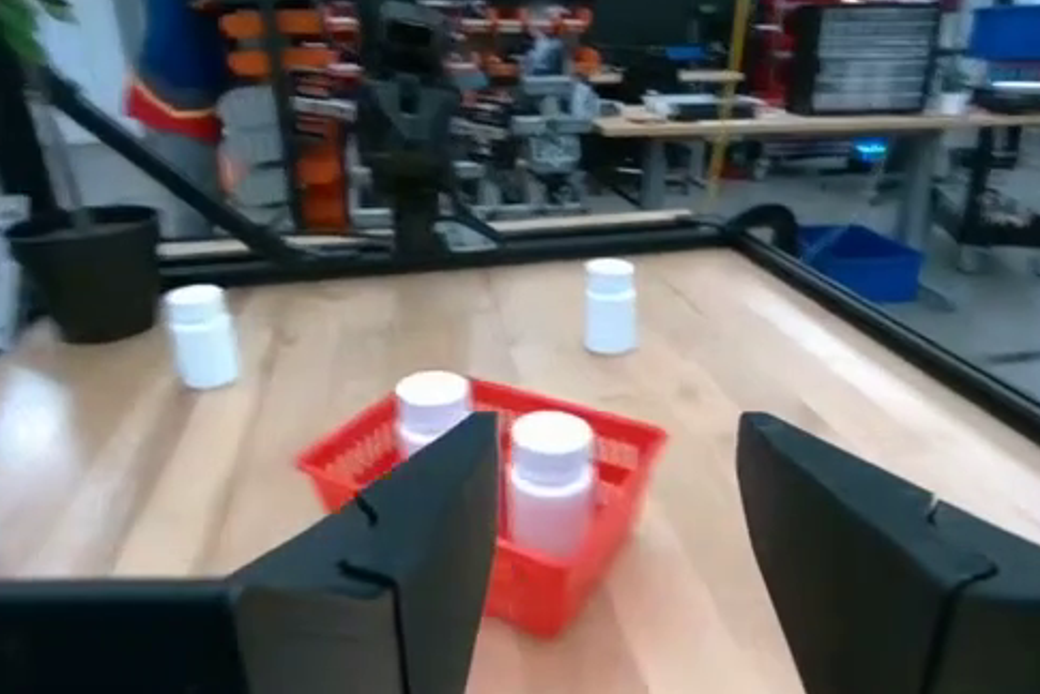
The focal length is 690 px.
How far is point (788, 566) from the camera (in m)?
0.087
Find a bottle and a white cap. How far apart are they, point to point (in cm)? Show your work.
Bottle: at (195, 305), depth: about 48.1 cm
White cap: at (553, 435), depth: about 31.6 cm
Difference in the image plane: about 25.7 cm
Depth difference = 48.1 - 31.6 = 16.5 cm
Distance = sqrt(difference in the image plane^2 + depth difference^2) = sqrt(25.7^2 + 16.5^2) = 30.5 cm
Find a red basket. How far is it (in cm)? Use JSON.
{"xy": [542, 585], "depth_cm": 27.7}
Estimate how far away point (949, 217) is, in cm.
316.3
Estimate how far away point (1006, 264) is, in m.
3.207
